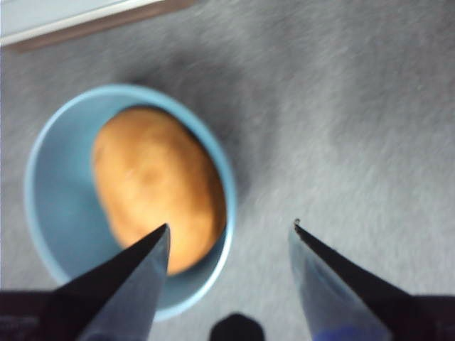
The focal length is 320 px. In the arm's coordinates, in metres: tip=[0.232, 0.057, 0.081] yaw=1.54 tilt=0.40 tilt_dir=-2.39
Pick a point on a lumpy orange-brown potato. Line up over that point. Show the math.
Lumpy orange-brown potato: at (157, 177)
Where the gripper would land: (265, 200)
Error right in the picture ≈ -0.042 m
Error up in the picture ≈ 0.019 m
Picture right, in the arm's axes = (cos(yaw), sin(yaw)) = (cos(1.54), sin(1.54)) = (0.031, 1.000)
Picture up, in the arm's axes = (-sin(yaw), cos(yaw)) = (-1.000, 0.031)
Move = error right × picture right + error up × picture up = -0.042 × (0.031, 1.000) + 0.019 × (-1.000, 0.031) = (-0.020, -0.041) m
Goal = tip + move = (0.232, 0.057) + (-0.020, -0.041) = (0.212, 0.016) m
Distance to move = √((-0.020)² + (-0.041)²) = 0.046 m
Lined up before moving (within 0.02 m)? 0.046 ≥ 0.02, so no
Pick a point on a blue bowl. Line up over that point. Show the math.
Blue bowl: at (73, 239)
Where the gripper would land: (265, 200)
Error right in the picture ≈ -0.109 m
Error up in the picture ≈ -0.023 m
Picture right, in the arm's axes = (cos(yaw), sin(yaw)) = (cos(1.54), sin(1.54)) = (0.031, 1.000)
Picture up, in the arm's axes = (-sin(yaw), cos(yaw)) = (-1.000, 0.031)
Move = error right × picture right + error up × picture up = -0.109 × (0.031, 1.000) + (-0.023) × (-1.000, 0.031) = (0.020, -0.110) m
Goal = tip + move = (0.232, 0.057) + (0.020, -0.110) = (0.252, -0.053) m
Distance to move = √(0.020² + (-0.110)²) = 0.112 m
Lined up before moving (within 0.02 m)? 0.112 ≥ 0.02, so no
